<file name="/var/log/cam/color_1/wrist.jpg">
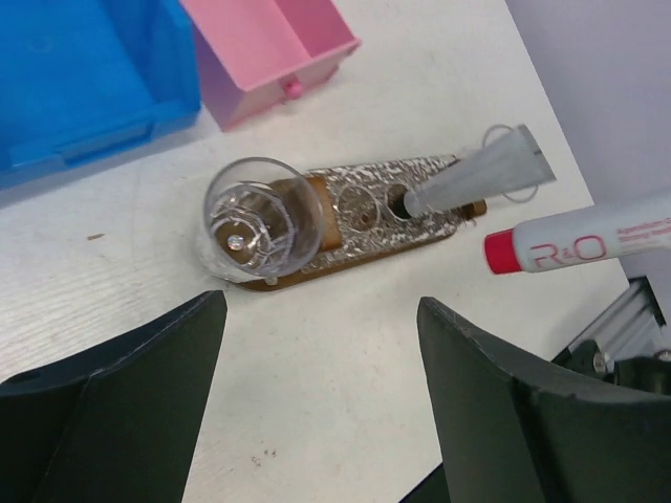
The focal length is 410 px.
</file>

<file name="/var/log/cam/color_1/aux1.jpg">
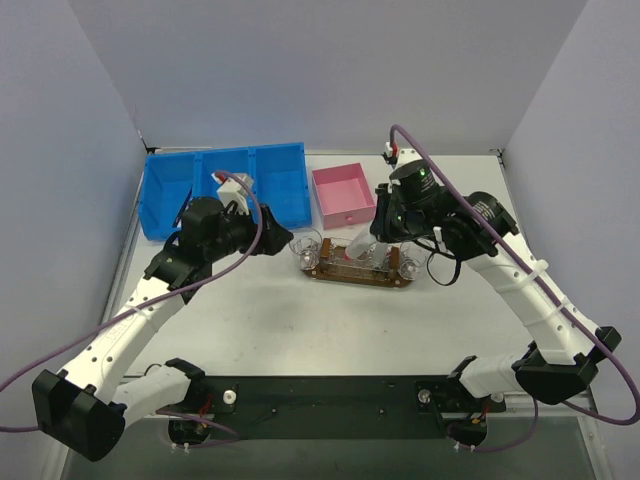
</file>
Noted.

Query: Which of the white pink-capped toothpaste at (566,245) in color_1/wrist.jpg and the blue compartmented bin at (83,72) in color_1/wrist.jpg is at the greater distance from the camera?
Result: the blue compartmented bin
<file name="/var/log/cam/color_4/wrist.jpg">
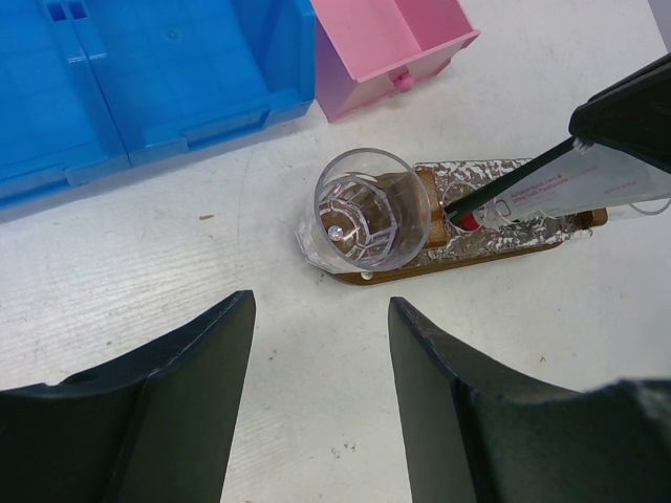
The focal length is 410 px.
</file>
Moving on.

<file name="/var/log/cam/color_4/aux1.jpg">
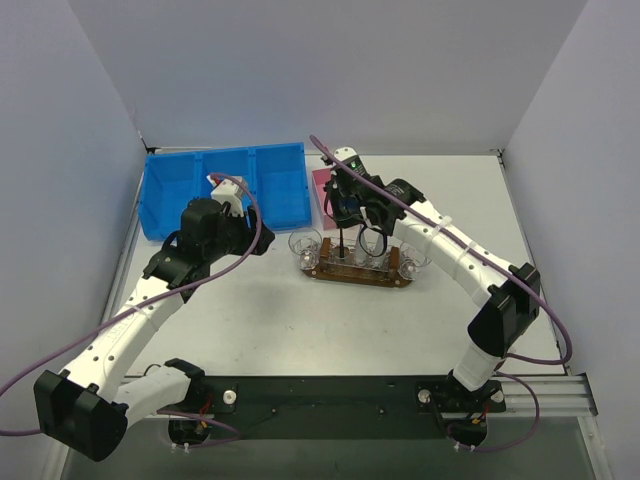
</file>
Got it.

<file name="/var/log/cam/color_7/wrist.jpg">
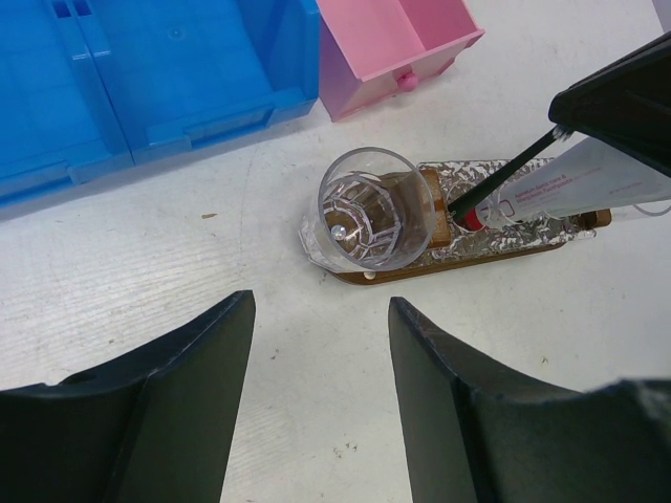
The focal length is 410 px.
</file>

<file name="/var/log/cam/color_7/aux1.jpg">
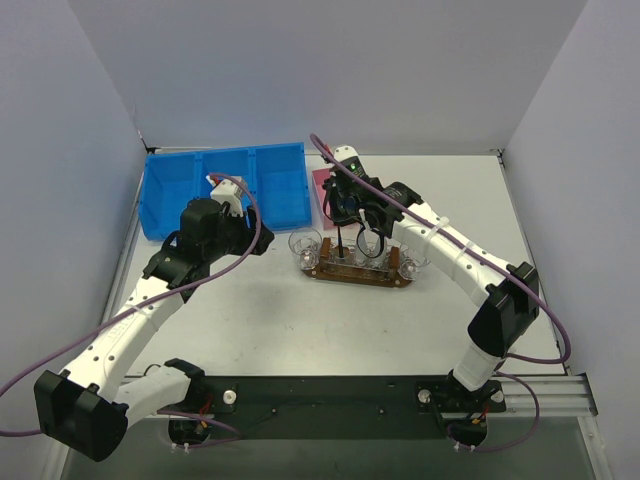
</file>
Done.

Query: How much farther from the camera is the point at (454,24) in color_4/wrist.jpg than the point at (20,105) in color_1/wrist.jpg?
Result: 8.3 centimeters
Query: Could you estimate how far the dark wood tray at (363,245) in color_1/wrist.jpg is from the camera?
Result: 33.6 centimeters
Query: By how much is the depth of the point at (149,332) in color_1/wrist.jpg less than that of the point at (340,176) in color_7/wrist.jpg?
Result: 19.5 centimeters
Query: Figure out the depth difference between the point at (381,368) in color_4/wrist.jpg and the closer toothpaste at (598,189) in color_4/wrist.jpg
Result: 11.4 centimeters
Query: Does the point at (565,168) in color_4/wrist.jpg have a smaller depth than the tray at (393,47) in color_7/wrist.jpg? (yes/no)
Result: yes
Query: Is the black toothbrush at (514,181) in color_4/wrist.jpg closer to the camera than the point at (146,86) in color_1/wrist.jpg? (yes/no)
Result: yes
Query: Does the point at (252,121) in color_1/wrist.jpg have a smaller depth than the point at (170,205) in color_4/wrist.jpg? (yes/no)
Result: no
